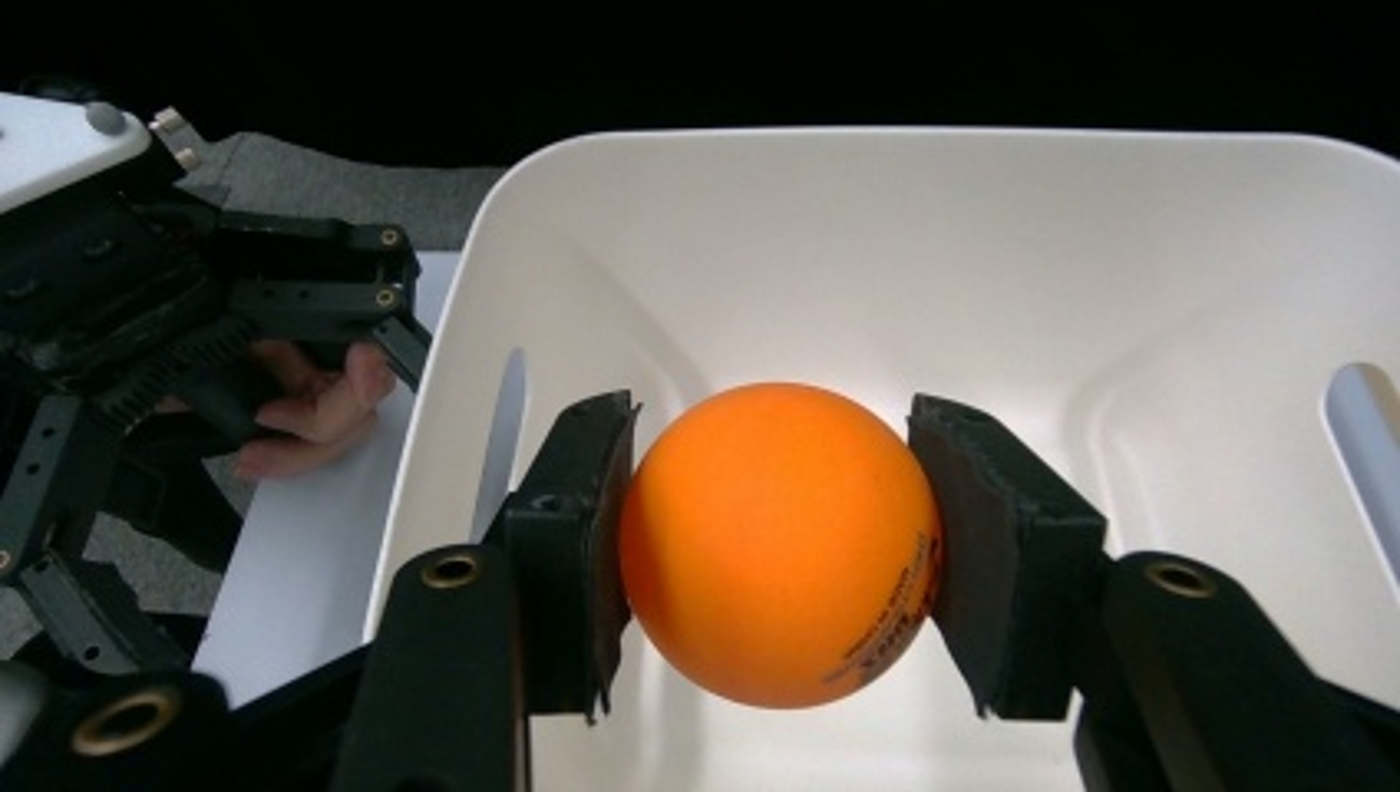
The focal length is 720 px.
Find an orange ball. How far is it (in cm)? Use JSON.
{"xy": [777, 542], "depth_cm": 7.7}
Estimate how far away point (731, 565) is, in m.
0.077
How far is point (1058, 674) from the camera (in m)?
0.074
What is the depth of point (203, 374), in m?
0.234
